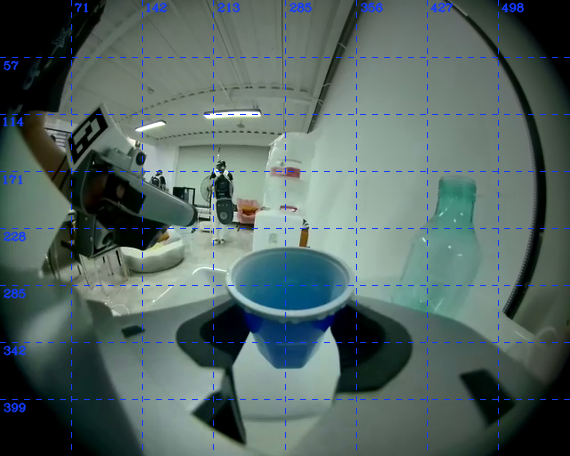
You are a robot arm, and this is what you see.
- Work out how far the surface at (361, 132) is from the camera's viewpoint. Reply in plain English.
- Estimated at 0.64 metres.
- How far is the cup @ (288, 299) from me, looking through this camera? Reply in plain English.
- Looks like 0.11 metres.
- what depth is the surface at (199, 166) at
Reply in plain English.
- Looks like 3.78 metres.
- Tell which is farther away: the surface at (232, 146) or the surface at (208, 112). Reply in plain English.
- The surface at (232, 146), by depth.
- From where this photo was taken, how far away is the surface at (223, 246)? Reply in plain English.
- Approximately 2.30 metres.
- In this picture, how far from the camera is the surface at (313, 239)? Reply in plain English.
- 1.57 metres, roughly.
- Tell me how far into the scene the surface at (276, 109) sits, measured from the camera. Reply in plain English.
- Around 2.39 metres.
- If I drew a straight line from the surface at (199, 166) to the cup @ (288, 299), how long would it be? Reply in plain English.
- Roughly 5.15 metres in a straight line.
